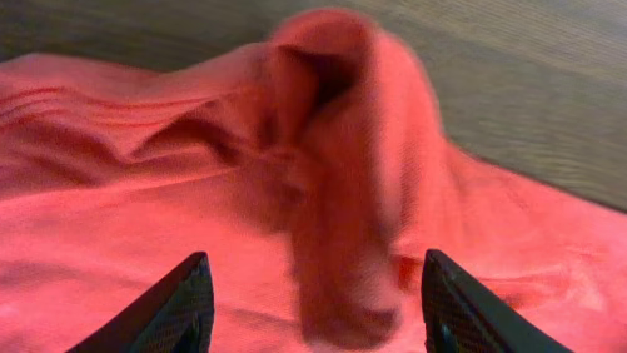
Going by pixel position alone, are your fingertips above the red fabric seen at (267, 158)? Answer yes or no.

no

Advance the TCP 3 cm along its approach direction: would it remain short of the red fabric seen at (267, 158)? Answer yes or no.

yes

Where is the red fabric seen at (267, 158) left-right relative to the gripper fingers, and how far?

left 19 mm

